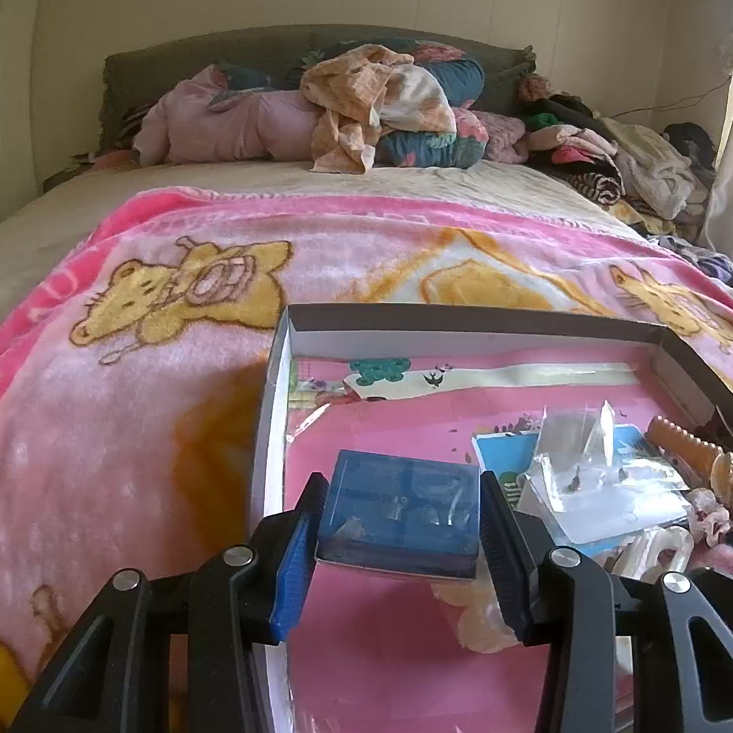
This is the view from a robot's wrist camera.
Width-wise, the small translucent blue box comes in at 4 centimetres.
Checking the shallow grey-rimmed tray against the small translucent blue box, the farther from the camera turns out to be the shallow grey-rimmed tray.
